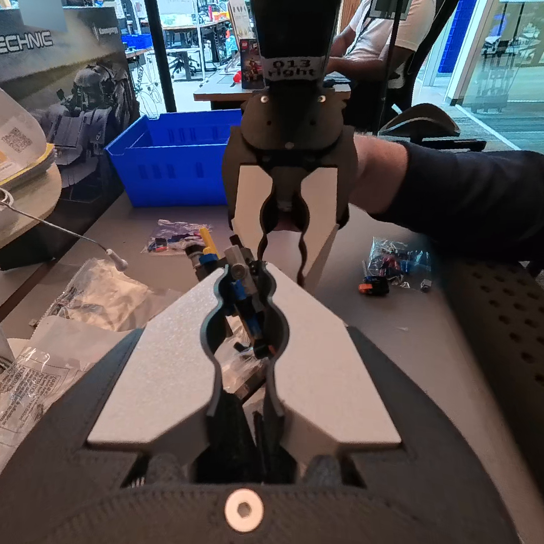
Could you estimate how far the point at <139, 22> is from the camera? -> The camera is separated from the point at <139, 22> by 167.3 in.
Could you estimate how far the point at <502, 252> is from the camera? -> The camera is separated from the point at <502, 252> by 14.4 in.
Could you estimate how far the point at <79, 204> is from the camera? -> The camera is separated from the point at <79, 204> by 18.4 in.
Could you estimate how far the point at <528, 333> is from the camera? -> The camera is separated from the point at <528, 333> by 11.5 in.
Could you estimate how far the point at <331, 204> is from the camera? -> The camera is separated from the point at <331, 204> by 8.5 in.
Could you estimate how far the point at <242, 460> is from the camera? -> The camera is separated from the point at <242, 460> by 8.1 in.
